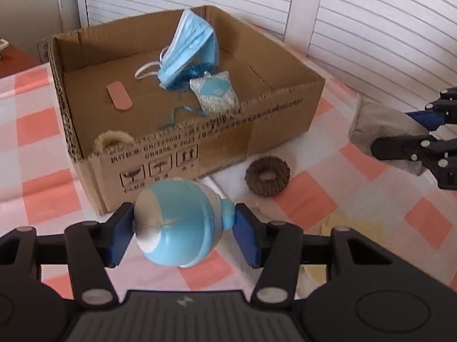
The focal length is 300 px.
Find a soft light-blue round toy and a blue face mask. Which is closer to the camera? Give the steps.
Soft light-blue round toy: at (182, 219), depth ≈ 12.9 cm
Blue face mask: at (191, 55), depth ≈ 33.5 cm
Depths: 12.9 < 33.5
Closer: soft light-blue round toy
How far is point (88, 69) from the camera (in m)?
0.405
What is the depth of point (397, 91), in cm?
42.5
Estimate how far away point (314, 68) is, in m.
0.446
